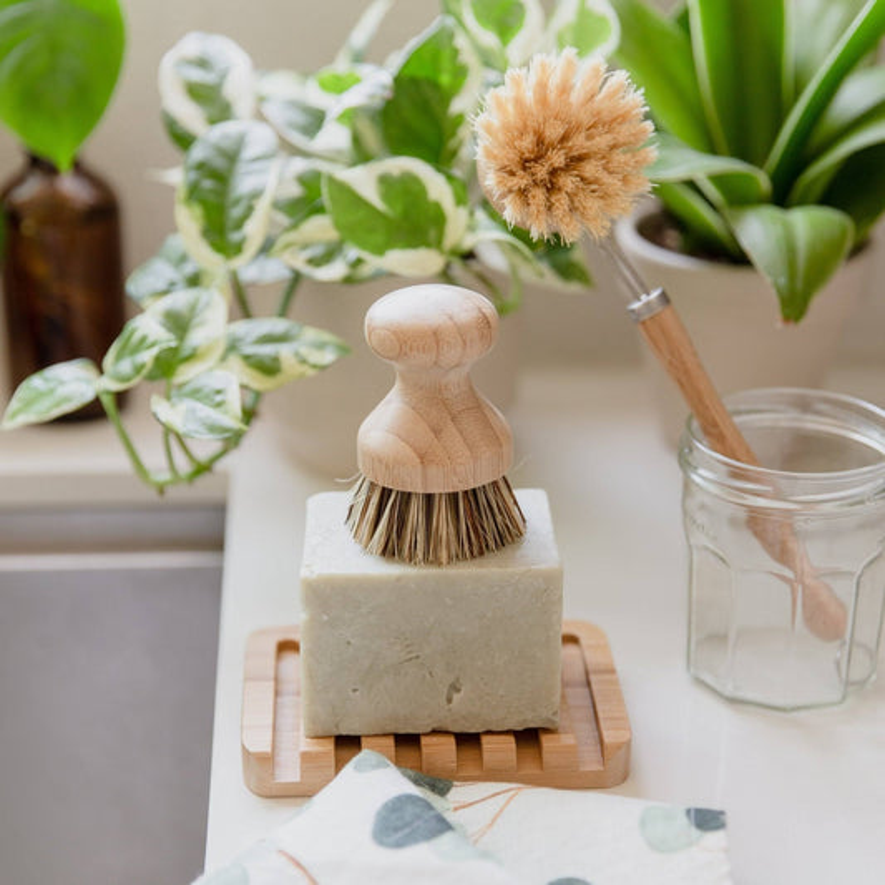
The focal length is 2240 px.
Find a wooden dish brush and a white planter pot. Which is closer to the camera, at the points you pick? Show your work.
Wooden dish brush: at (591, 185), depth ≈ 71.2 cm
White planter pot: at (741, 322), depth ≈ 90.1 cm
Comparison: 71.2 < 90.1
Closer to the camera: wooden dish brush
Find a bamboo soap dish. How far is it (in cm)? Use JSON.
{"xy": [439, 751], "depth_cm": 75.2}
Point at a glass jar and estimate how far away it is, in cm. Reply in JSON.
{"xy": [786, 548], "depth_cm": 79.3}
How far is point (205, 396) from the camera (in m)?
0.813
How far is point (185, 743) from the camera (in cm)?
105.6
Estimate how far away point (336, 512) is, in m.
0.759
